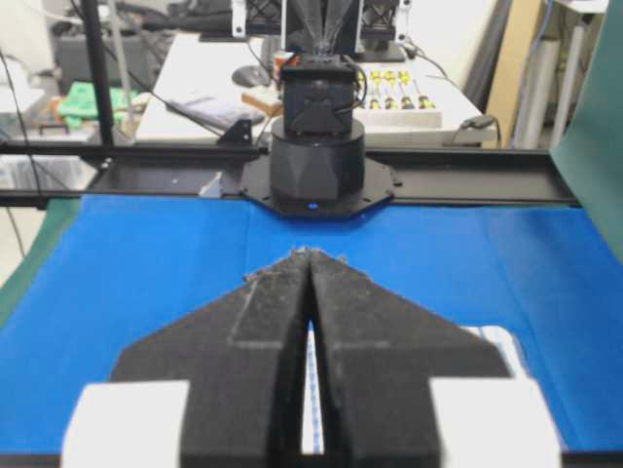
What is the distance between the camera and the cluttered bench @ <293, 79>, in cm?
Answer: 70.3 cm or so.
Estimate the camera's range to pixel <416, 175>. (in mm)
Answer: Roughly 913 mm from the viewpoint.
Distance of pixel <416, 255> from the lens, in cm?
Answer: That's 71.9 cm.
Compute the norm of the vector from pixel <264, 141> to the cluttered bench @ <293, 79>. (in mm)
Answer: Roughly 319 mm.
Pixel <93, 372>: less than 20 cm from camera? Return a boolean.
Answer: false
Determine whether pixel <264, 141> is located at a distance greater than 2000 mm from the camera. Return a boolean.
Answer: false
